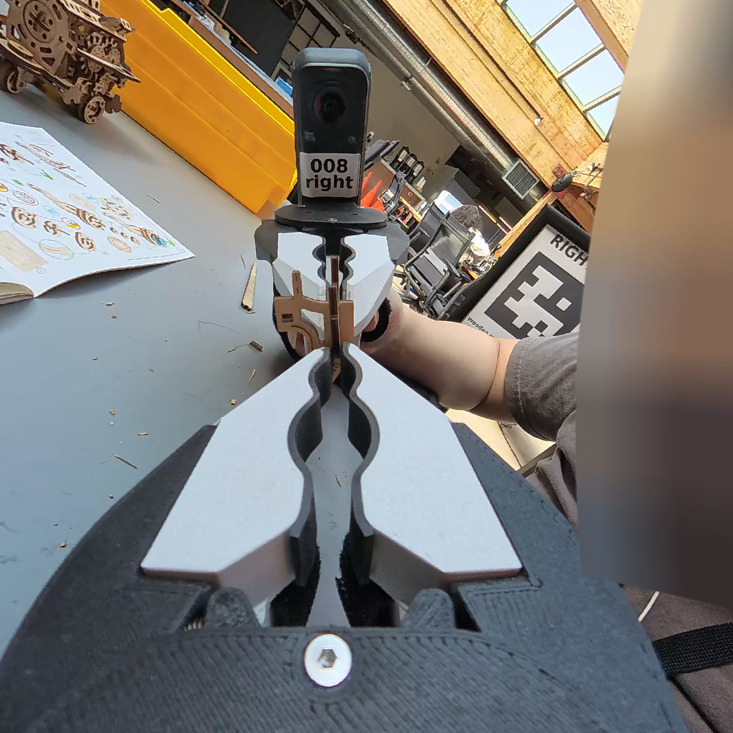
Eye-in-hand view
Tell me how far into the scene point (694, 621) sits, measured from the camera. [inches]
around 8.5 in
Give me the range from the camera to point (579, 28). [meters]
around 5.292 m
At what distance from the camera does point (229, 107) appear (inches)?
around 17.5 in
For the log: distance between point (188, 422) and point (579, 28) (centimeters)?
around 711.8 cm
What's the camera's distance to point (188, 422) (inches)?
around 7.4 in
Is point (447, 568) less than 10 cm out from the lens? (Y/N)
Y
